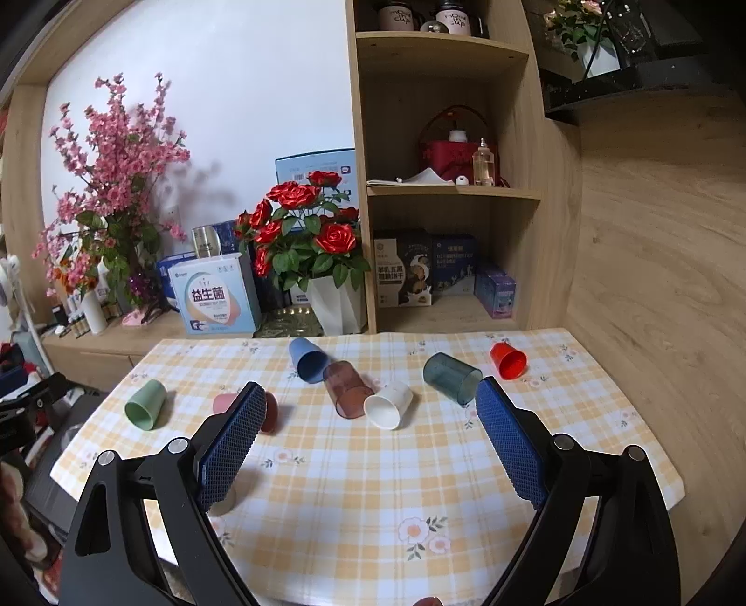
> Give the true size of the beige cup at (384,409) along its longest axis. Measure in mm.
around 83 mm
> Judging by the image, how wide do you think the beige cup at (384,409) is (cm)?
around 5.7 cm
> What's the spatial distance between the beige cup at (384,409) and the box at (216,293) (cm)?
around 61.4 cm
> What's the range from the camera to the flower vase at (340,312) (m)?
around 0.711 m
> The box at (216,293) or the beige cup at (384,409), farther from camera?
the box
